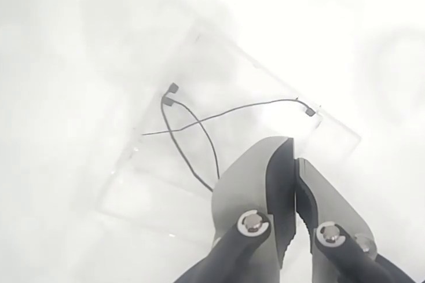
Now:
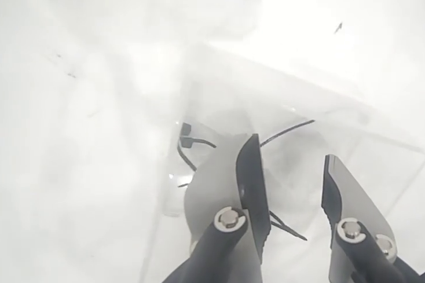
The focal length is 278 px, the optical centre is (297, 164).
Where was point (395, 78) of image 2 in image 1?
[360, 141]
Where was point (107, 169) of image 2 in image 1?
[156, 209]
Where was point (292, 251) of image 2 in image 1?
[289, 276]
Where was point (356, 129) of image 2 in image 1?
[335, 177]
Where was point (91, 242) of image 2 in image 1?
[132, 268]
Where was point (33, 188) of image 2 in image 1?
[98, 223]
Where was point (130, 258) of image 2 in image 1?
out of view
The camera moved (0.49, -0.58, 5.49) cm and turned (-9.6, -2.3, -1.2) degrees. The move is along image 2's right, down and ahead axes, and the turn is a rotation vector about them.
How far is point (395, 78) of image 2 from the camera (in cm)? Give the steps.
Same point in image 1: (360, 141)
Lens distortion: small
Corrected for the turn = (360, 141) rotated by (9.6, 2.3, 1.2) degrees = (375, 94)
Disparity in x = 375 - 395 = -20 px
Pixels from centre = 375 - 297 = 78 px
Depth = (focal length · move right - pixels from centre · move ahead) / disparity = (278 · 0.49 - 78 · 5.49) / (-20) = (136.22 - 428.22) / (-20) = -292 / (-20) = 14.6 cm
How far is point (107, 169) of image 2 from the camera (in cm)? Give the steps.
Same point in image 1: (156, 209)
Lens distortion: too large to triangulate
Depth by eye ≈ 12.8 cm
